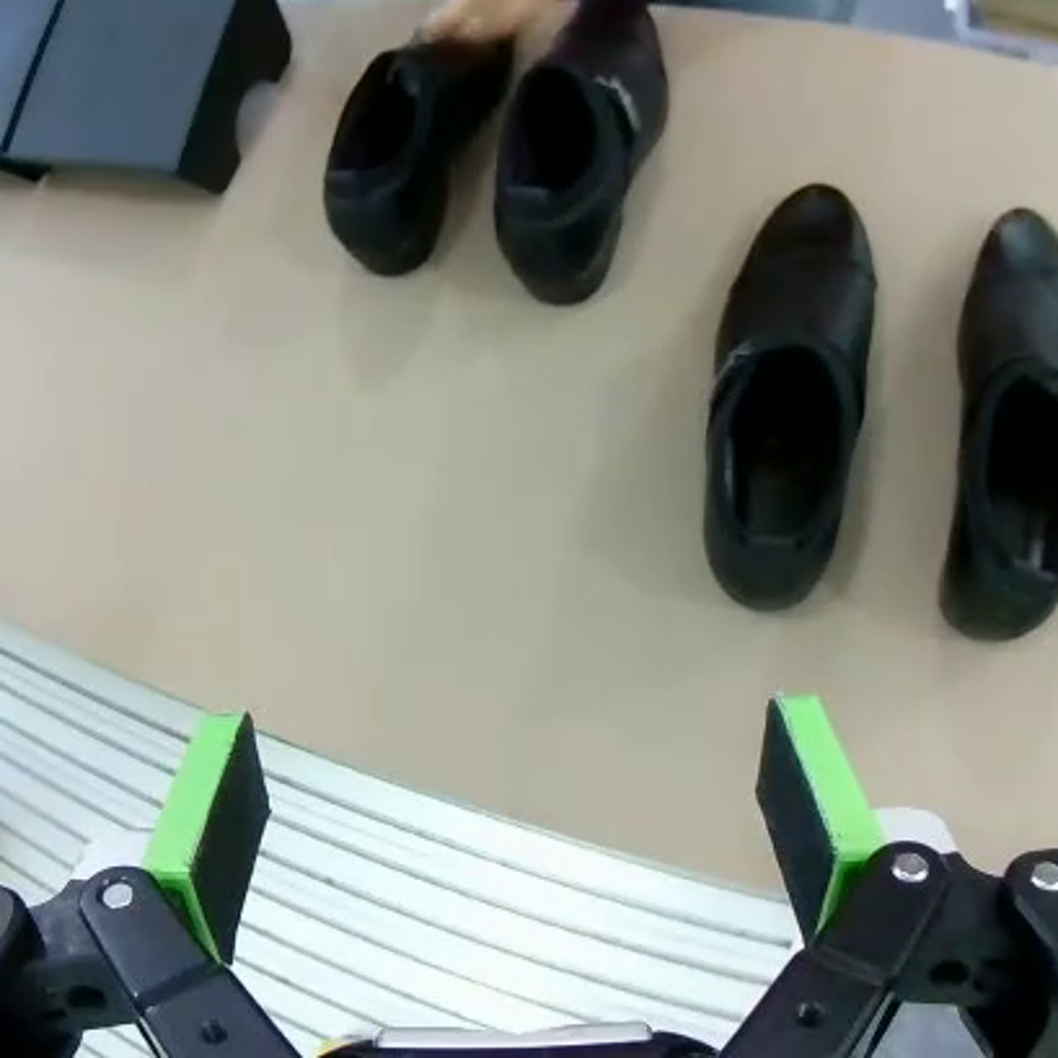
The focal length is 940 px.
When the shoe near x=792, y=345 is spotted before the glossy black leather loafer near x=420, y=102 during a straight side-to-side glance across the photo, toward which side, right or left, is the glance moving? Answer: left
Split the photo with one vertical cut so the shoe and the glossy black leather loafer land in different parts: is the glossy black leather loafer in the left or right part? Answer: left
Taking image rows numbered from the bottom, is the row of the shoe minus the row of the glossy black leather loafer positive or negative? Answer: negative
